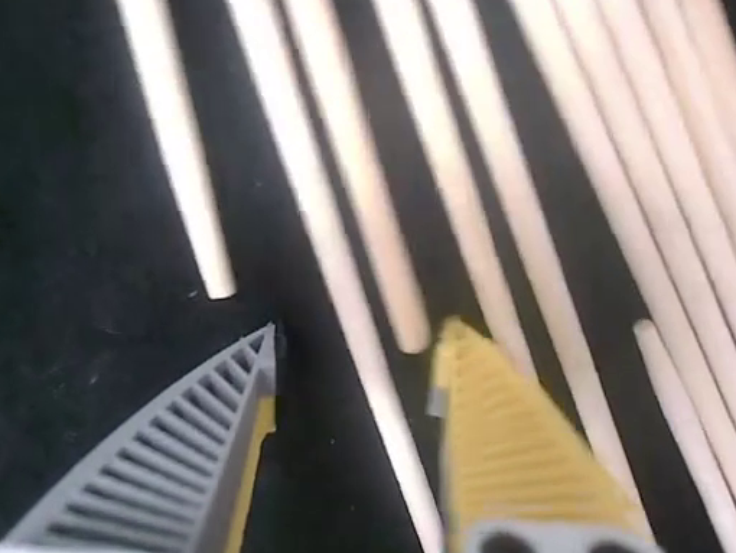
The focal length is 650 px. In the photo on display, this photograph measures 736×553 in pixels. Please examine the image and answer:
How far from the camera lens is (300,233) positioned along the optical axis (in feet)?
0.394

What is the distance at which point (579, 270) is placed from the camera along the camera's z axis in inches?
4.90

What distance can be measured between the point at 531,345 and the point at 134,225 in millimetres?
79

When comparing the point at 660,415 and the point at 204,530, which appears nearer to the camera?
the point at 204,530

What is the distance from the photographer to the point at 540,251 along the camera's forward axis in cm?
12.3

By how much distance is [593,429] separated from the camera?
0.137 m

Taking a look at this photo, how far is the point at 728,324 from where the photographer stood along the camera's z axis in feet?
0.425

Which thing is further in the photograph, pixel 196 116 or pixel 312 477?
pixel 312 477

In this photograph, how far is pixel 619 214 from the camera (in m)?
0.120

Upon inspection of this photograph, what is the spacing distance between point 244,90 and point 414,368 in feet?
0.204

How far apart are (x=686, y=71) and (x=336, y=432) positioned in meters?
0.093

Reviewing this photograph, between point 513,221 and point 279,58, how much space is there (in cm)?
5.1

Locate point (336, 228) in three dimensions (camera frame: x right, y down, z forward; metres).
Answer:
(-0.006, -0.009, 0.120)

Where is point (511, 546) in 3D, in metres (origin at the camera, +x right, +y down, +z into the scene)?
(0.017, 0.032, 0.080)

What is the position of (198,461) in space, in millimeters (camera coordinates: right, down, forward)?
(-24, 26, 94)

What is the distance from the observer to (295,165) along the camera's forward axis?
0.379 feet

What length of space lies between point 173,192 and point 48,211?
0.075ft

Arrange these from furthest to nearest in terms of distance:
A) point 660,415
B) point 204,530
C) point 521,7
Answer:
point 660,415 > point 521,7 > point 204,530

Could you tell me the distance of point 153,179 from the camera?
116 mm

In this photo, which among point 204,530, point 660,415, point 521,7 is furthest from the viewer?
point 660,415

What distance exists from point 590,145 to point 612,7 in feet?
0.074

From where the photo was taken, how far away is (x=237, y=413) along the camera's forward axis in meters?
0.103

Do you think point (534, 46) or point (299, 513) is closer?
point (534, 46)
